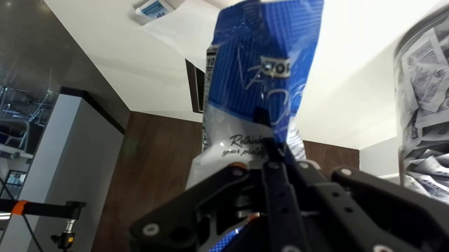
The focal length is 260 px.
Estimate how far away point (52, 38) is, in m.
2.091
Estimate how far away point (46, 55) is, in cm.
238.9
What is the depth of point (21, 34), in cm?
211.9
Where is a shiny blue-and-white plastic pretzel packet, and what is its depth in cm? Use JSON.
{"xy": [261, 51], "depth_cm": 13.0}
